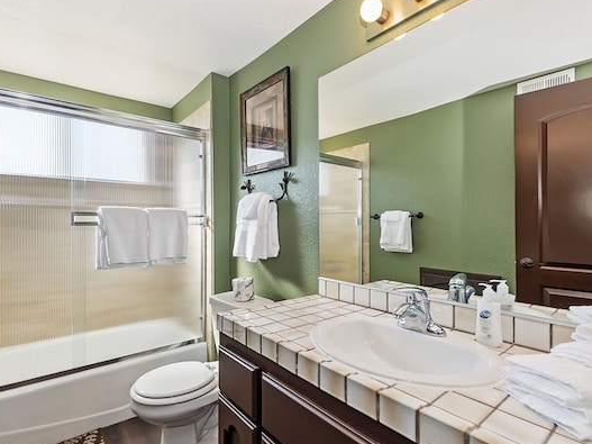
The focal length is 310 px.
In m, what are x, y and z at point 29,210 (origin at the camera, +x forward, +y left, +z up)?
(1.71, 1.55, 0.07)

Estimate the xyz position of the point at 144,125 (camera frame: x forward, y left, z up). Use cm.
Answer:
(207, 105, 66)

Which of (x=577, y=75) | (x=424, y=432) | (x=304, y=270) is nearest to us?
(x=424, y=432)

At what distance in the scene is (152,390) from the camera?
1435mm

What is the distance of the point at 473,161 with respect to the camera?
106 centimetres

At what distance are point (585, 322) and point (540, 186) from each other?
373 millimetres

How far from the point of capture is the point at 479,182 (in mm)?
1051

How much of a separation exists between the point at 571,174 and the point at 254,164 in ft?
5.29

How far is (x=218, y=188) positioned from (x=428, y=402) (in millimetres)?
1994

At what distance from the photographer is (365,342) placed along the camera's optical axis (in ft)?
3.57

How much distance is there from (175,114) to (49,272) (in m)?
1.83

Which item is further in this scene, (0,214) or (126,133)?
(126,133)

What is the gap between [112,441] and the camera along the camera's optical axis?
170 centimetres

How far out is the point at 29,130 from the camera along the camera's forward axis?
66.2 inches

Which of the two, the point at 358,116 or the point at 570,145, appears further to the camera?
the point at 358,116

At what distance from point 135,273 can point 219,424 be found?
1319 millimetres

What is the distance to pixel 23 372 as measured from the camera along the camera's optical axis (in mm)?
1634

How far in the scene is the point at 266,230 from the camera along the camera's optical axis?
1.84 m

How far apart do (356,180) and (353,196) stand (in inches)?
2.9

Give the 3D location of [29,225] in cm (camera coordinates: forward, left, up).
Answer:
(171, 155, -2)

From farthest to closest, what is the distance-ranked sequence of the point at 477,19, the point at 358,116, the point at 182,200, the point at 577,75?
the point at 182,200 → the point at 358,116 → the point at 477,19 → the point at 577,75

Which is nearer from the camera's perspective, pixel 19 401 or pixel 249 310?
pixel 249 310

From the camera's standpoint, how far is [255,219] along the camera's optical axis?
1856 mm
